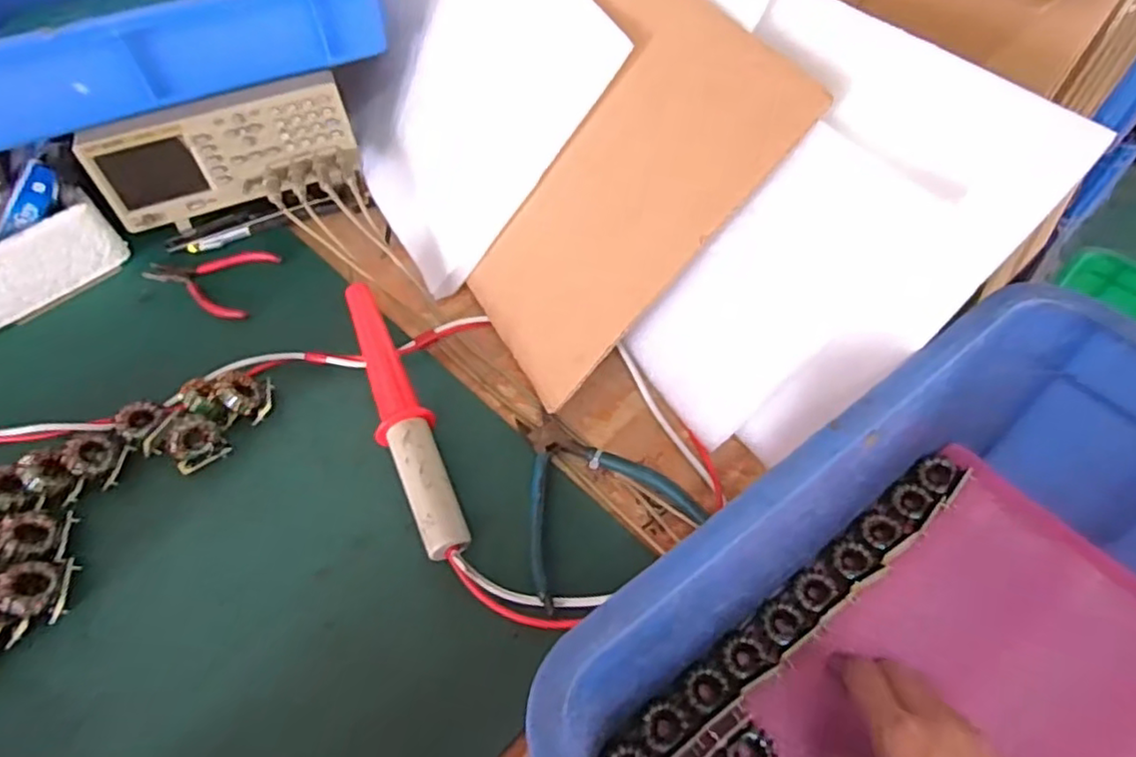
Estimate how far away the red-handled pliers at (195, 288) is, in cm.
60.4
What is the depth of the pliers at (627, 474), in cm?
45.6
